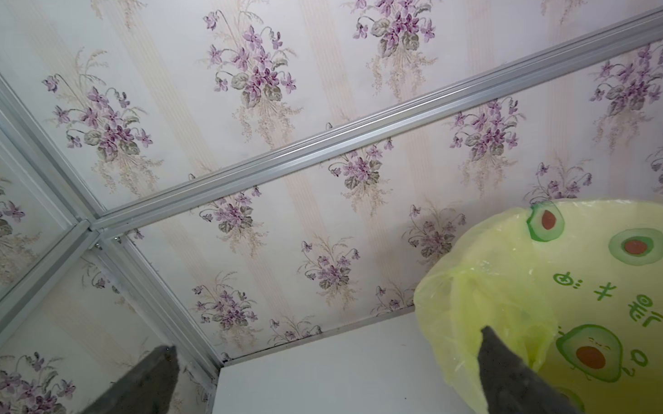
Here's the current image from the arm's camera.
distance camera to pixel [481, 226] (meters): 0.326
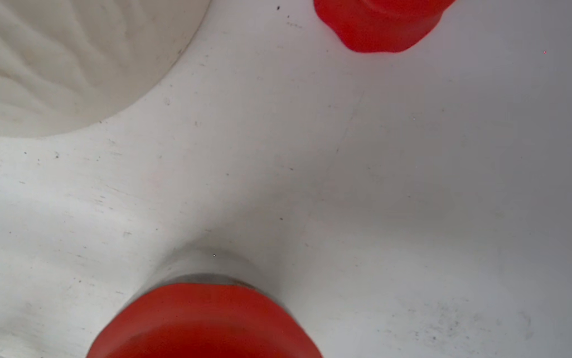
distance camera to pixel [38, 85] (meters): 0.117
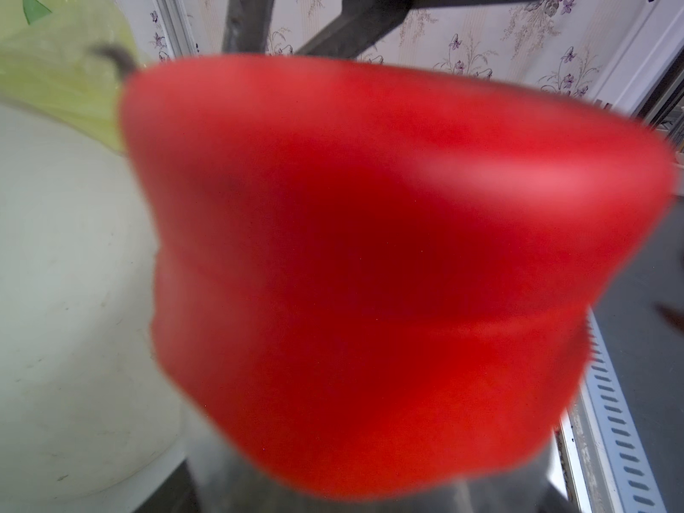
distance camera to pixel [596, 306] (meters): 0.391
